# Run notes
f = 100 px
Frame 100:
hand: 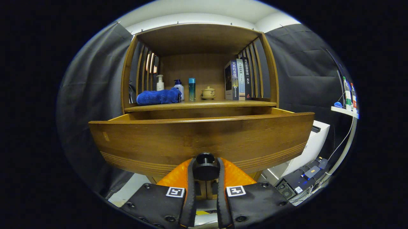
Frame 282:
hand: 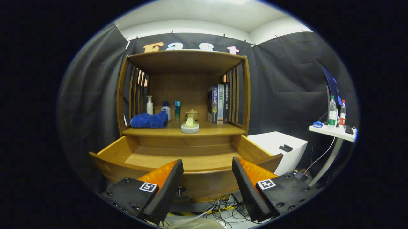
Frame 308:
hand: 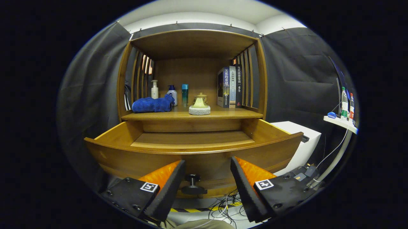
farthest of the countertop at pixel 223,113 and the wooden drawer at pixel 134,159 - The countertop.
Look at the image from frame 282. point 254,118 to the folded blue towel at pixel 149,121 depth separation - 871 millimeters.
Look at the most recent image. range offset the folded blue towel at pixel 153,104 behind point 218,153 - 246 millimeters.
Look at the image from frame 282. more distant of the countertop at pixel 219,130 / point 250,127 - Point 250,127.
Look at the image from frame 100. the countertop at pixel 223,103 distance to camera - 312 millimeters.
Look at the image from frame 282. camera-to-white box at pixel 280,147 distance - 460 millimeters.
